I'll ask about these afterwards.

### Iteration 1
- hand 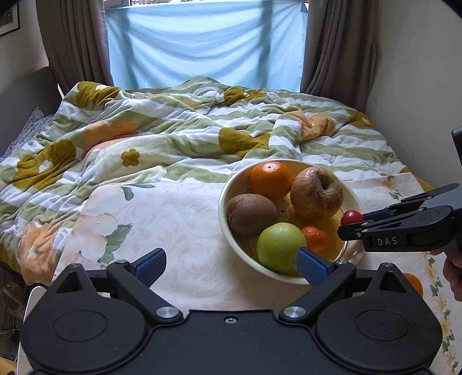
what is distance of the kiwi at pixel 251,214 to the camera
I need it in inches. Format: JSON {"estimate_in": 9.5}
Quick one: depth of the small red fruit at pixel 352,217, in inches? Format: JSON {"estimate_in": 8.4}
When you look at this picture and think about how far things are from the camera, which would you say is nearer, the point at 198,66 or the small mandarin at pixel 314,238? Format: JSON {"estimate": "small mandarin at pixel 314,238"}
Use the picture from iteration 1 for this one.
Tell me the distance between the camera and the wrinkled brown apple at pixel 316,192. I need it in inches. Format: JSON {"estimate_in": 9.4}

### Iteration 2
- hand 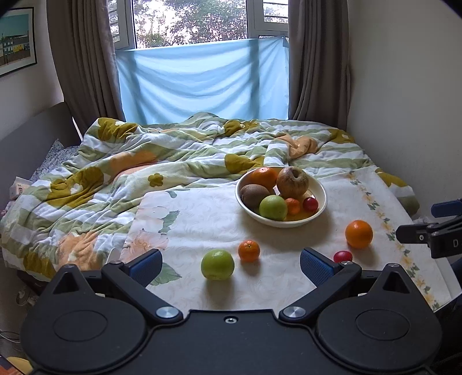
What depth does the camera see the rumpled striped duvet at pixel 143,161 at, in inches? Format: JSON {"estimate_in": 37.2}
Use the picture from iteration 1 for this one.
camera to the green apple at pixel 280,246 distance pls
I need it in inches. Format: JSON {"estimate_in": 8.0}
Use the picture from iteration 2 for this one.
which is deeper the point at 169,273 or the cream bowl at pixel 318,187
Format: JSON {"estimate": "cream bowl at pixel 318,187"}

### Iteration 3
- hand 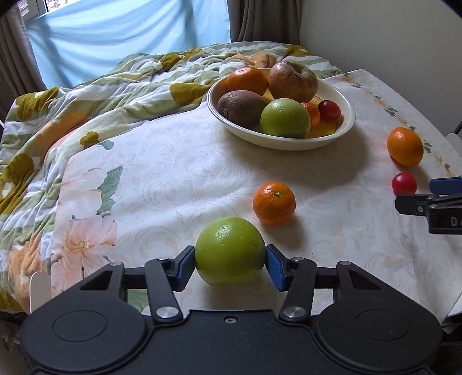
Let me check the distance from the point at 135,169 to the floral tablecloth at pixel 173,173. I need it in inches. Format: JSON {"estimate_in": 2.1}
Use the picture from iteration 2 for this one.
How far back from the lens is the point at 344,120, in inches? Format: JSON {"estimate_in": 53.1}
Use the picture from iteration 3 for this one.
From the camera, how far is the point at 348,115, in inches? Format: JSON {"estimate_in": 9.2}
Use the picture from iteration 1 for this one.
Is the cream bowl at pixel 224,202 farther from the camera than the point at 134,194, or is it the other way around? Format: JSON {"estimate": "point at 134,194"}
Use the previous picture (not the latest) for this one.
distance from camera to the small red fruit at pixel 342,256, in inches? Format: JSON {"estimate_in": 12.7}
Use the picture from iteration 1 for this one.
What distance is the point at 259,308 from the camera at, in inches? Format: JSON {"estimate_in": 8.2}
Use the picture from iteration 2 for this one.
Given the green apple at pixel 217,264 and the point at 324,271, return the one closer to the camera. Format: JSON {"estimate": "point at 324,271"}
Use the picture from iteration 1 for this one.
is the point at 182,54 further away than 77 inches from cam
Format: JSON {"estimate": false}
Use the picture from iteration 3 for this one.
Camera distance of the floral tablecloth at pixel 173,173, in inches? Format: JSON {"estimate_in": 9.0}
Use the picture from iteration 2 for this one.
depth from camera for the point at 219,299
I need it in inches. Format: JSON {"estimate_in": 11.9}
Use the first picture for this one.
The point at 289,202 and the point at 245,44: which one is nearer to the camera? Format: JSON {"estimate": "point at 289,202"}
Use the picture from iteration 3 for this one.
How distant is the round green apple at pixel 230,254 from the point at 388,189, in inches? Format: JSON {"estimate_in": 8.0}
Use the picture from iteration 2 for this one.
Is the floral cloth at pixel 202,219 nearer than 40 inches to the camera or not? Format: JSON {"estimate": true}
